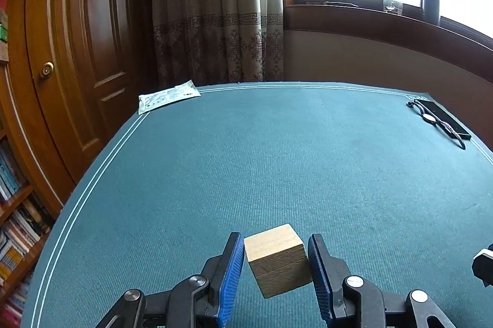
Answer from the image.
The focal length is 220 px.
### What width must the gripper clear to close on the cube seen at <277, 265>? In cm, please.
about 2.8 cm

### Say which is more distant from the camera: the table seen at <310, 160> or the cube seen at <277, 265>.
the table

